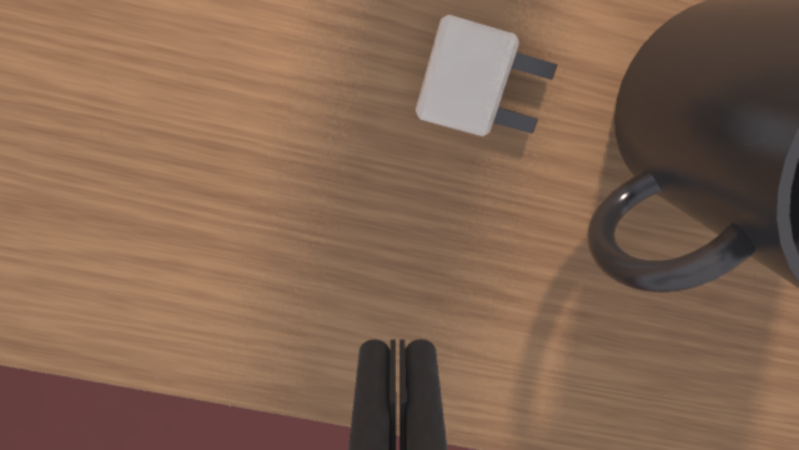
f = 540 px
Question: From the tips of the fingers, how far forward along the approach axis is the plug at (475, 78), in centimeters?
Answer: 10.8 cm

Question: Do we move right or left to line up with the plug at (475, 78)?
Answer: right

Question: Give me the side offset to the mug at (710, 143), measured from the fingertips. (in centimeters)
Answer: 9.2 cm right

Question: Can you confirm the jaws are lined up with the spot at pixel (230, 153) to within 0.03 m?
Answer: no

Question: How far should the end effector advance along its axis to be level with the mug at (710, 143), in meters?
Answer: 0.051 m

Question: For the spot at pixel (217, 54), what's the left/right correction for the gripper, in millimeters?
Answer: 72 mm left

